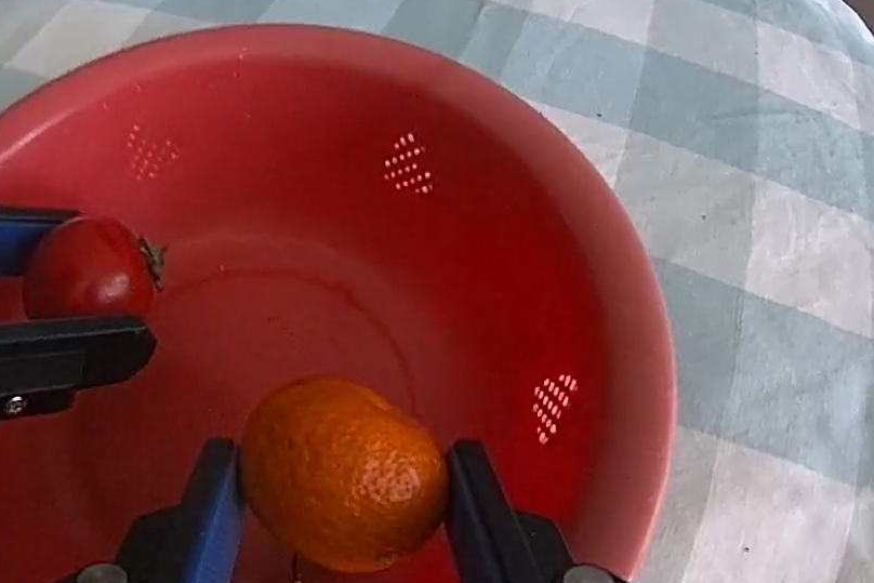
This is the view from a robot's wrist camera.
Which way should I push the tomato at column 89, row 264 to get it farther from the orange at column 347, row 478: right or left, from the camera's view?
left

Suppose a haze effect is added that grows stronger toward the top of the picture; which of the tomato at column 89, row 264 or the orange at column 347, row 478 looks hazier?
the tomato

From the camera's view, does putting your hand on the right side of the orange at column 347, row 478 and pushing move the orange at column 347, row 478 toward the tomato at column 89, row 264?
yes

